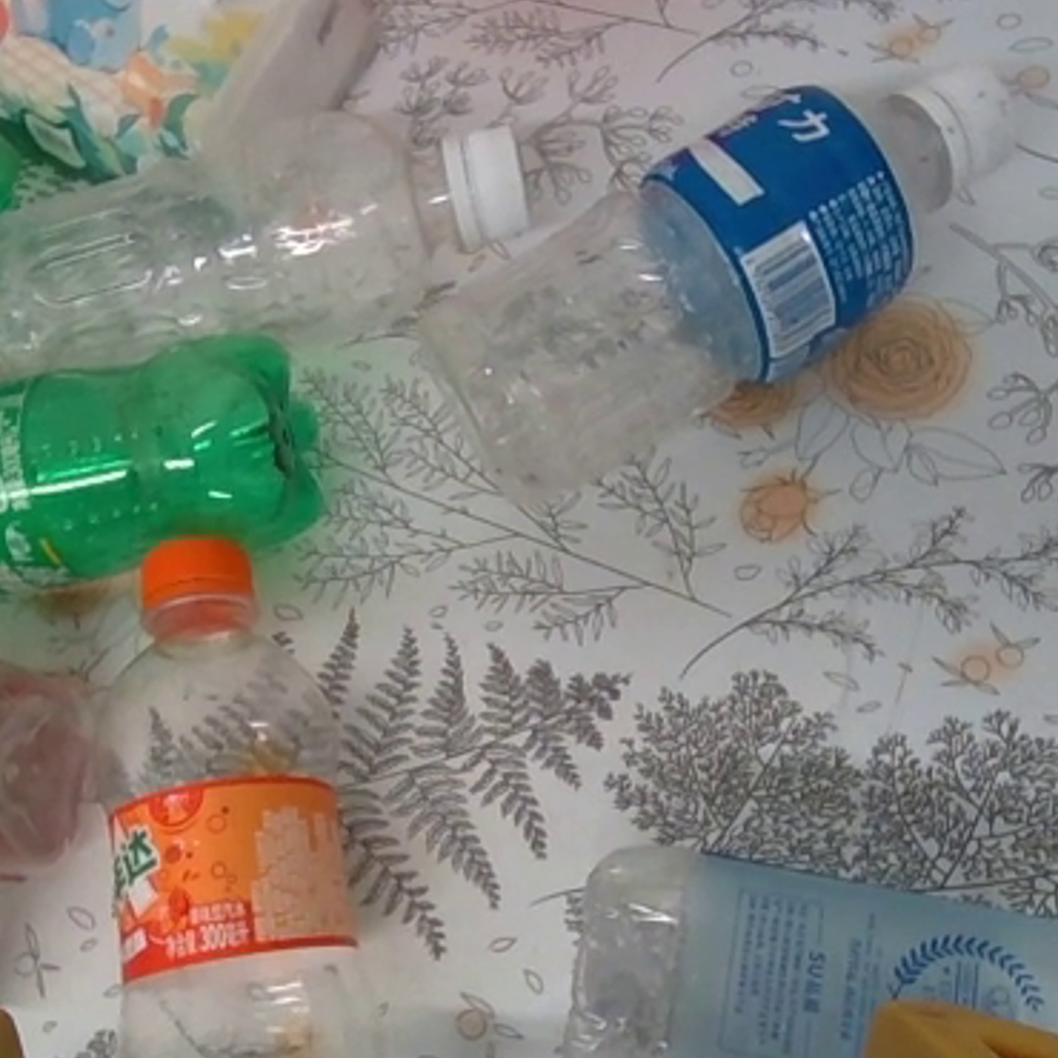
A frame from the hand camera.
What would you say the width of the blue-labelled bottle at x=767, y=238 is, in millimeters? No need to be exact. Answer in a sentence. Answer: My estimate is 62 mm.
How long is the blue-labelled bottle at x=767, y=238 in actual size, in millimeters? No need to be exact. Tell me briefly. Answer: 163 mm.
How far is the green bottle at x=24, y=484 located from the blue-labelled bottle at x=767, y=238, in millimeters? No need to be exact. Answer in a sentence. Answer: They're about 201 mm apart.
